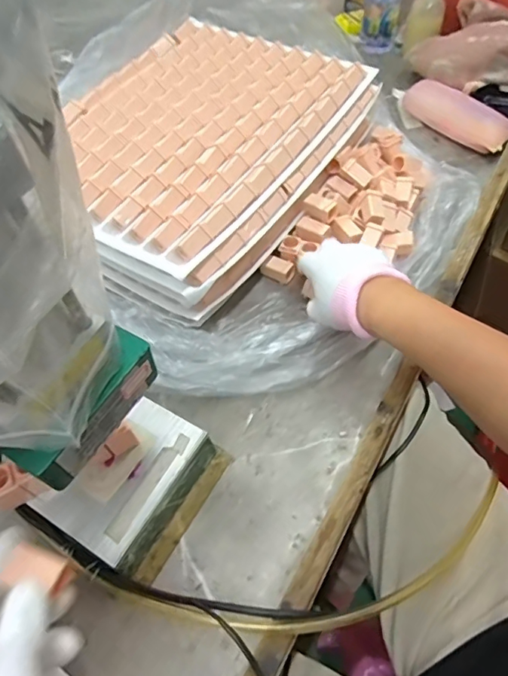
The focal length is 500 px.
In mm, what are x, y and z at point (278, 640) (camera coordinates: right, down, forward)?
(17, 215, 352)

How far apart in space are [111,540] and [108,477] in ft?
0.162

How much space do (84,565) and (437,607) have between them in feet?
1.045

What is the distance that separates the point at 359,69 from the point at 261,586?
579 millimetres

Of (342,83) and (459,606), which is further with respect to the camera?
(342,83)

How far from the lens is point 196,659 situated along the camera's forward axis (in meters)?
0.368

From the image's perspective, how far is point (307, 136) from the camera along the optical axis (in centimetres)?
54.7

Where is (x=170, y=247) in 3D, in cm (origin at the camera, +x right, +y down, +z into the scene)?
(-7.9, -8.6, 47.2)

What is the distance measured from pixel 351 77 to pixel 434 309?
13.98 inches

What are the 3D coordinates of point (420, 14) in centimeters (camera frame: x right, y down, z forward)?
(25.0, -48.6, 74.4)

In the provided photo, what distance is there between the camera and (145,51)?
26.63 inches

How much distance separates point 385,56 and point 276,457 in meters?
0.691

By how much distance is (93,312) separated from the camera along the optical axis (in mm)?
273

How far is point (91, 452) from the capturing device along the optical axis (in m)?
0.291

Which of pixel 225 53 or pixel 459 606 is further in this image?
pixel 225 53

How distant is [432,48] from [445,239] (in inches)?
13.09

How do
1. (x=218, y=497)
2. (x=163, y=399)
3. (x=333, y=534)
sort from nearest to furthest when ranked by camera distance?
(x=333, y=534) → (x=218, y=497) → (x=163, y=399)

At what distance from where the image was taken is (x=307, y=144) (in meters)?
0.548

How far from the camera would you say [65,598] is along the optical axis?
0.990 feet

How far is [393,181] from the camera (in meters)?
0.586

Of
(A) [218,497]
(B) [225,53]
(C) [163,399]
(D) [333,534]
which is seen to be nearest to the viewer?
(D) [333,534]

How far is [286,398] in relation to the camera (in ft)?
1.588
